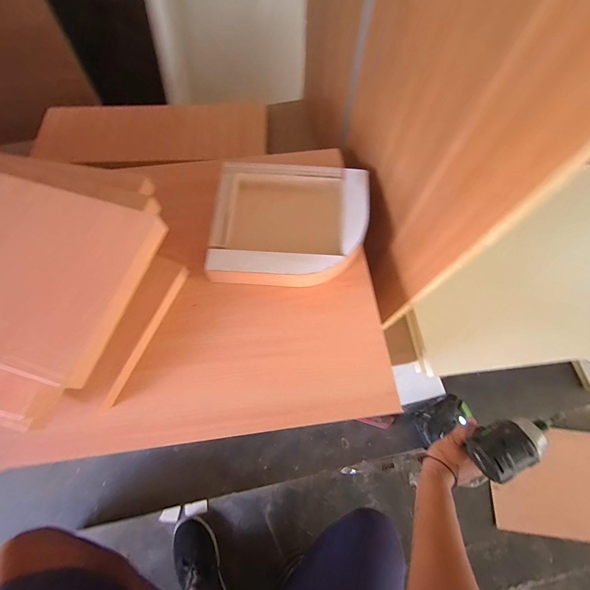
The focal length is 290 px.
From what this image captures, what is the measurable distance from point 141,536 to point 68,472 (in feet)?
0.984

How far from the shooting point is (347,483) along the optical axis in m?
0.788

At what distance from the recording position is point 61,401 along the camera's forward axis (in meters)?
0.273

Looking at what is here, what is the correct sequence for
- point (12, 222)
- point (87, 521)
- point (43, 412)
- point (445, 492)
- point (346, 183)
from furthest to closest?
1. point (87, 521)
2. point (445, 492)
3. point (346, 183)
4. point (43, 412)
5. point (12, 222)

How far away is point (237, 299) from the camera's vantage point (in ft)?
1.063

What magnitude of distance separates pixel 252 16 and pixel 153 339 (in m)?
0.873

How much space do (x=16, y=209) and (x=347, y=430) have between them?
0.648m

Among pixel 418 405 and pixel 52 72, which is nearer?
pixel 418 405

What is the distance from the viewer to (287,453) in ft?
2.027

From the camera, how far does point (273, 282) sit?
32.3 centimetres

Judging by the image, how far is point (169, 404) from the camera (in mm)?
288

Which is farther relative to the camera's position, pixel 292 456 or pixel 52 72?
pixel 52 72

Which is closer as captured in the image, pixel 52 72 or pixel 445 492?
pixel 445 492

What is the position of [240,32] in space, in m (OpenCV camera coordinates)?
(-0.143, -0.693, 0.755)

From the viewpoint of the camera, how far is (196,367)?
30.0 cm

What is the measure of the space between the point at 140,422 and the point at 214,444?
39.0 centimetres

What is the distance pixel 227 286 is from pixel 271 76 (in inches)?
31.93

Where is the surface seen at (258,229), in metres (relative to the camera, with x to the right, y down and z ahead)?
(-0.045, -0.081, 0.355)

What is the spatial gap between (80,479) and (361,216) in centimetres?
74.6

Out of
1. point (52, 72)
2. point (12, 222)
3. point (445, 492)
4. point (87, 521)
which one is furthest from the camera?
point (52, 72)

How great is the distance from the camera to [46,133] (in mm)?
606

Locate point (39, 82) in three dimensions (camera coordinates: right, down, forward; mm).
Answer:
(-708, -591, 793)

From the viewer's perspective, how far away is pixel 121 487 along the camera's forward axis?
58.9cm
